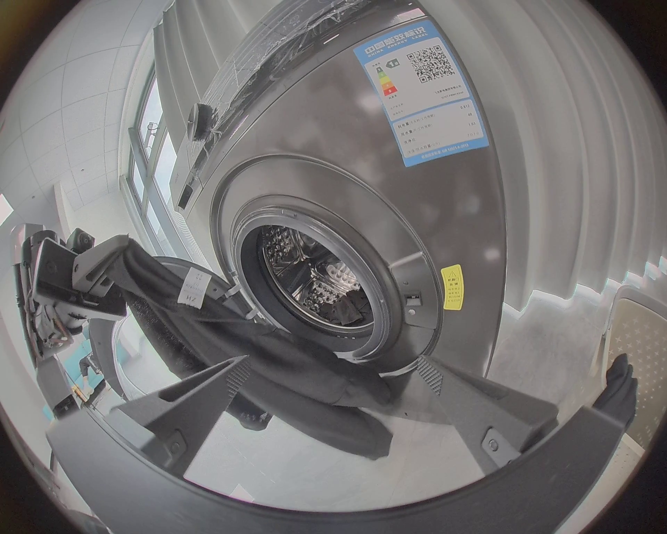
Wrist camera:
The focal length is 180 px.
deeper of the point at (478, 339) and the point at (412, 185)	point at (478, 339)
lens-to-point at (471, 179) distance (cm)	10.5
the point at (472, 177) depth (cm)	10.4
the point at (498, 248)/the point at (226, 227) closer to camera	point at (498, 248)
